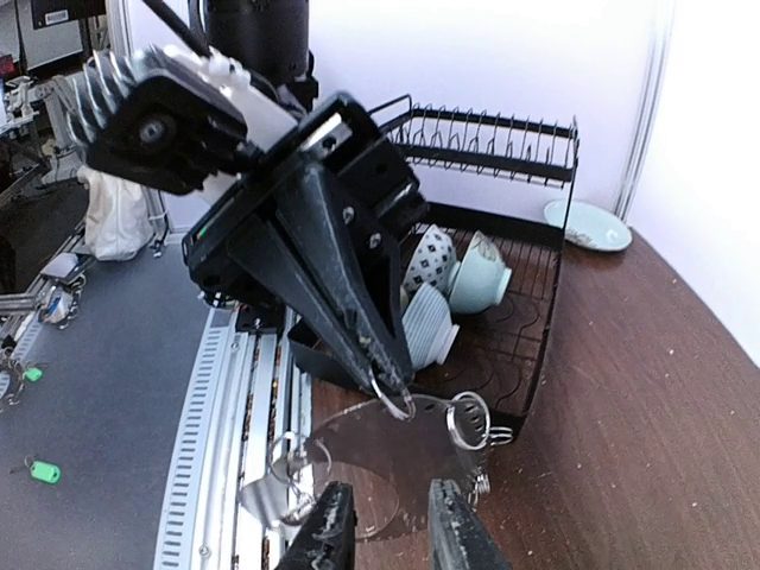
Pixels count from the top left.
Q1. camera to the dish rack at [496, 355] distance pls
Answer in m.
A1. The dish rack at [496, 355] sits about 0.487 m away.

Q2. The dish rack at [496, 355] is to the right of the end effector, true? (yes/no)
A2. Yes

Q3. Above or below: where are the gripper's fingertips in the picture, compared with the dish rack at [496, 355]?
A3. The gripper's fingertips appear below the dish rack at [496, 355] in the picture.

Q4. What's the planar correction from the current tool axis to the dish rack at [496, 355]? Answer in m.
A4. The alignment correction needed for the dish rack at [496, 355] in the gripper's own frame is 0.138 m to the right and 0.190 m down.

